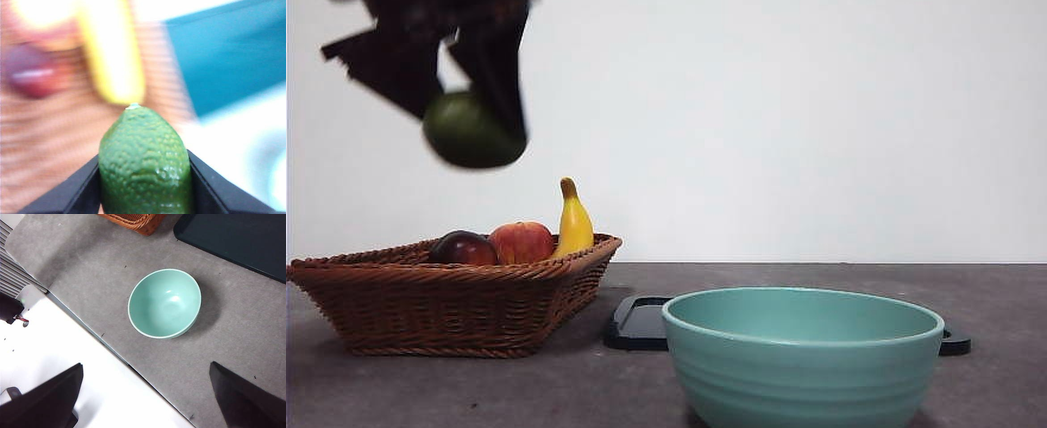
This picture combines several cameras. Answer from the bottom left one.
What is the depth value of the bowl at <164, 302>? It's roughly 370 millimeters from the lens.
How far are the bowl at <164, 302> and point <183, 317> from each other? Close to 46 millimeters.
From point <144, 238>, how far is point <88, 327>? It comes to 232 millimeters.
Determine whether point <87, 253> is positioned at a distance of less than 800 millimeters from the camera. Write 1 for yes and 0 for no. 1
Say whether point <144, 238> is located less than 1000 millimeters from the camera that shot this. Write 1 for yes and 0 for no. 1
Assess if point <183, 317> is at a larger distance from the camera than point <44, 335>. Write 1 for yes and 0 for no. 0
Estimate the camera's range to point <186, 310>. Roughly 350 millimeters.
